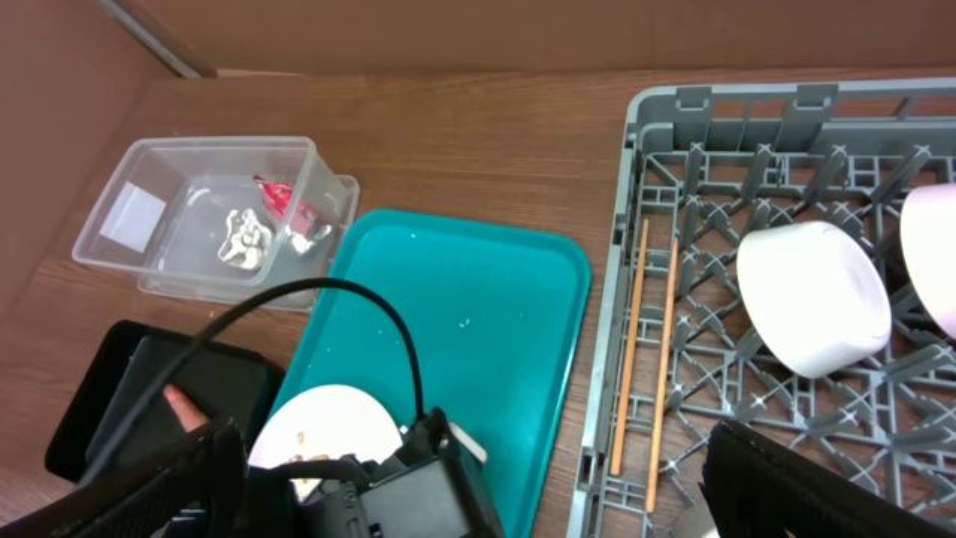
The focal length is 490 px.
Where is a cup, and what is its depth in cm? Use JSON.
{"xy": [811, 284], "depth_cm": 32.6}
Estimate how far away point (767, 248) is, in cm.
34.9
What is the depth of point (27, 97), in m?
0.763
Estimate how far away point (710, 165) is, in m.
0.493
